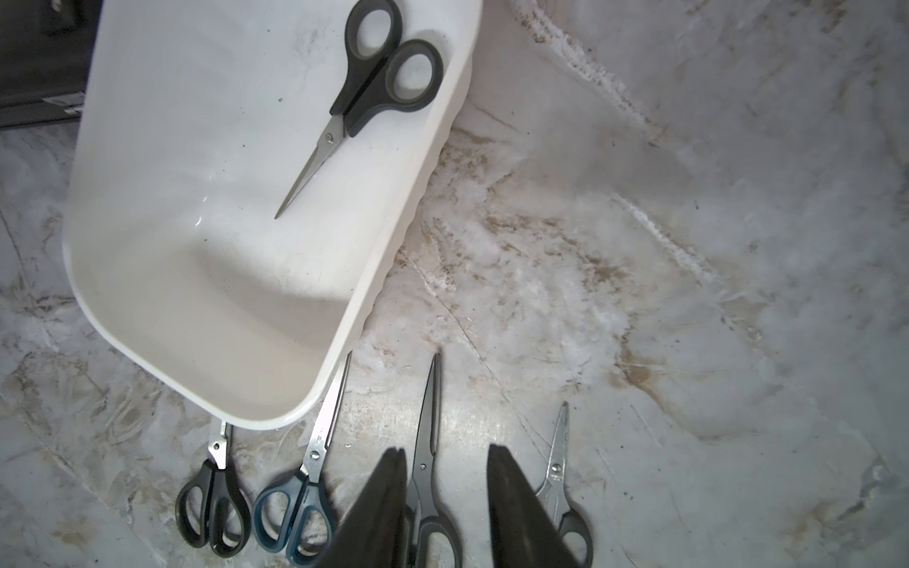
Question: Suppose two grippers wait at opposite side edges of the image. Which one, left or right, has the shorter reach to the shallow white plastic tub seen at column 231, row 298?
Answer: left

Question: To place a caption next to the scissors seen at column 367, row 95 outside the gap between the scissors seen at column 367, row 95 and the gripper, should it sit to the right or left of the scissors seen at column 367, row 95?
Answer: left

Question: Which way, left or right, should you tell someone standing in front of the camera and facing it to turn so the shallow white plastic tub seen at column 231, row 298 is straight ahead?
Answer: right

